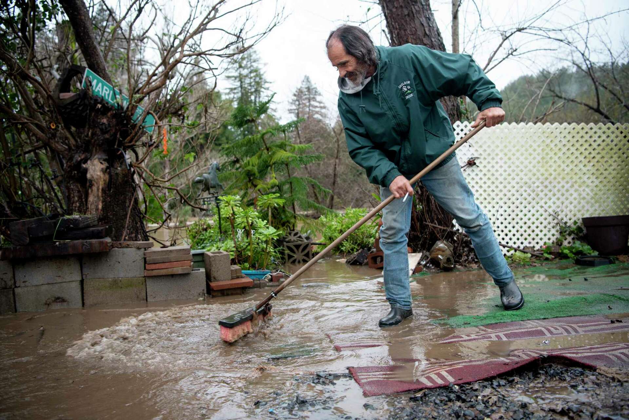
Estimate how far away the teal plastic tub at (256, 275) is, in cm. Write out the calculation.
Endpoints: (242, 272), (271, 272)
True size ≈ 35.3 cm
Apparent size = 271 - 242 = 29 px
Focal length ≈ 440 px
Distance from the camera = focal length · true size / apparent size = 440 · 35.3 / 29 = 535.6 cm
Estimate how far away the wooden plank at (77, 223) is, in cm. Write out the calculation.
Endpoints: (57, 224), (97, 219)
True size ≈ 37.7 cm
Apparent size = √((97 - 57)² + (224 - 219)²) = 40 px
Distance from the camera = focal length · true size / apparent size = 440 · 37.7 / 40 = 414.7 cm
